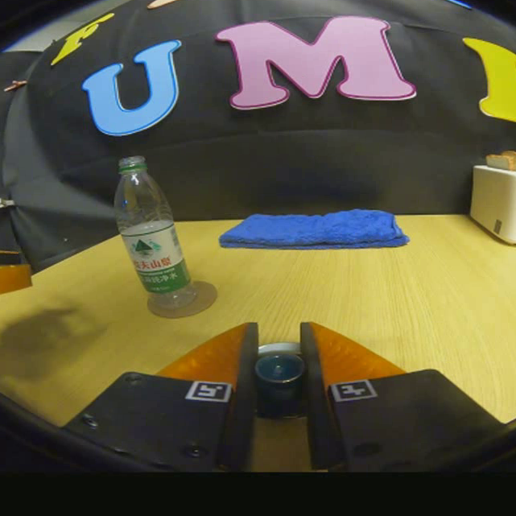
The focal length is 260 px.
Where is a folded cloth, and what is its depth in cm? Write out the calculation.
Location: (315, 229)
Endpoints: (224, 233), (399, 227)
Size in pixels = sqrt((399 - 224)^2 + (233 - 227)^2) = 175 px
Actual size: about 35.3 cm
Distance = focal length * actual size / size in pixels = 260 * 35.3 / 175 = 52.4 cm
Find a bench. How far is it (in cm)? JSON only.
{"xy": [445, 299], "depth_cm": 25.6}
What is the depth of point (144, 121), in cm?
55.3
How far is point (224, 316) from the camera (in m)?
0.294
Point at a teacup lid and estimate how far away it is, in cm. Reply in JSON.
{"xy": [280, 369], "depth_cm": 10.2}
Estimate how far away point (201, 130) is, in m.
0.556
